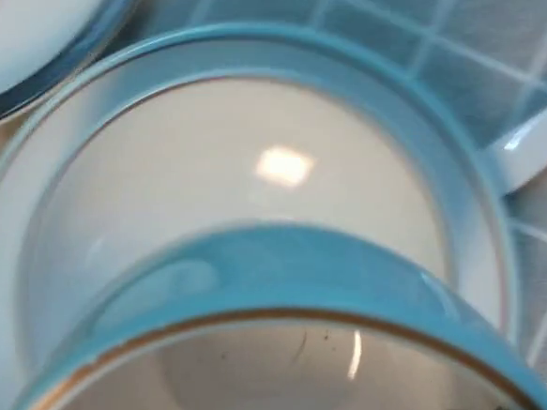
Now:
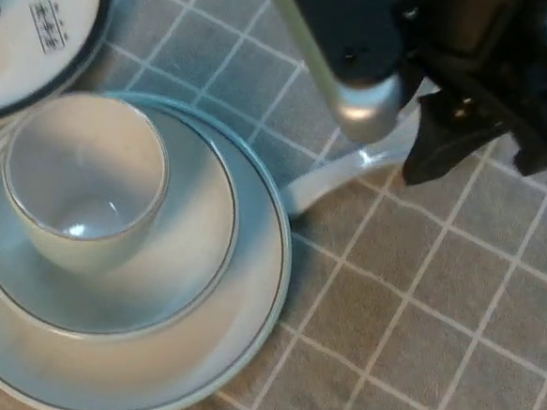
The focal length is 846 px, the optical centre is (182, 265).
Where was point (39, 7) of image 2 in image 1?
out of view
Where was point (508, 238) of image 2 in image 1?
out of view
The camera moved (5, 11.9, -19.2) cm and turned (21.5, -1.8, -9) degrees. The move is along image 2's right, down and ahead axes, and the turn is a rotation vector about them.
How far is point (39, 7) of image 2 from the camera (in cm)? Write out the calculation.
Same point in image 1: out of view, so can't triangulate
Depth by eye ≈ 50.9 cm
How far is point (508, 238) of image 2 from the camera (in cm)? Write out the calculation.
Same point in image 1: out of view, so can't triangulate
Depth by eye ≈ 45.8 cm
